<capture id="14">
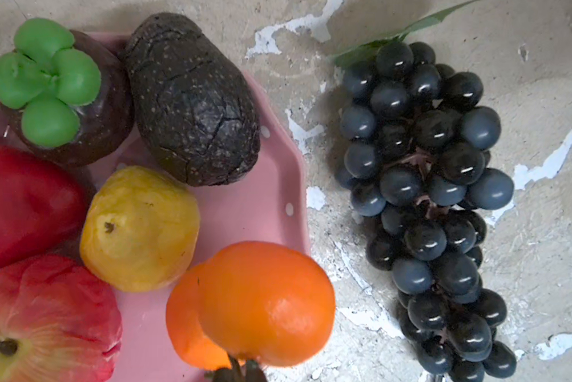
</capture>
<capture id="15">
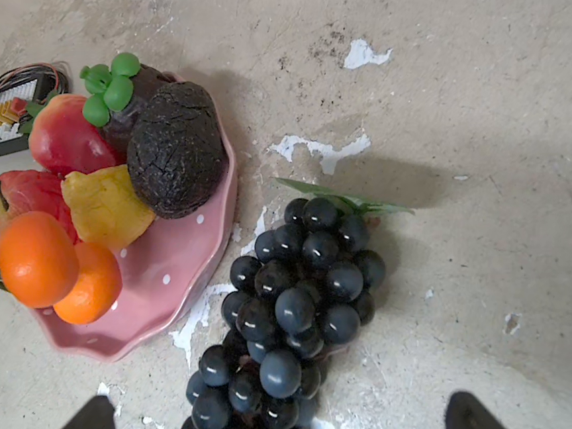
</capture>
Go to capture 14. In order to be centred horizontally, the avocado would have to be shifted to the right.
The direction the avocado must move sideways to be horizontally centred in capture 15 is right.
